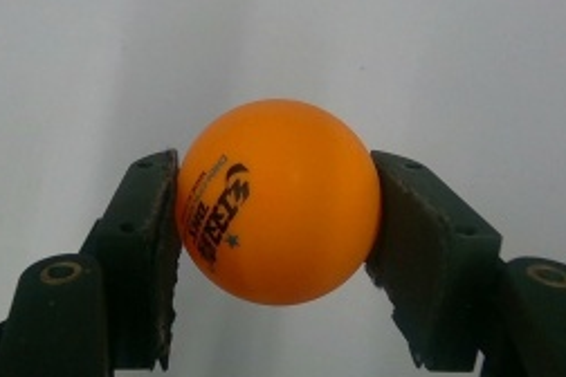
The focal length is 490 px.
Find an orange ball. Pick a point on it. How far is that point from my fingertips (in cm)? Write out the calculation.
Where the fingertips would meet: at (272, 192), depth ≈ 11.4 cm
Orange ball: at (279, 187), depth ≈ 7.4 cm
Forward = object depth - fingertip depth = 7.4 - 11.4 = -4.0 cm
Right of the fingertips ≈ -0.2 cm
Down from the fingertips ≈ -0.3 cm
Distance = √(forward² + right² + down²) = √((-4.0)² + (-0.2)² + (-0.3)²) = 4.0 cm
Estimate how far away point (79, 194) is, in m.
0.266
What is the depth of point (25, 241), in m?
0.270
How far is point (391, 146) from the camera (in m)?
0.231
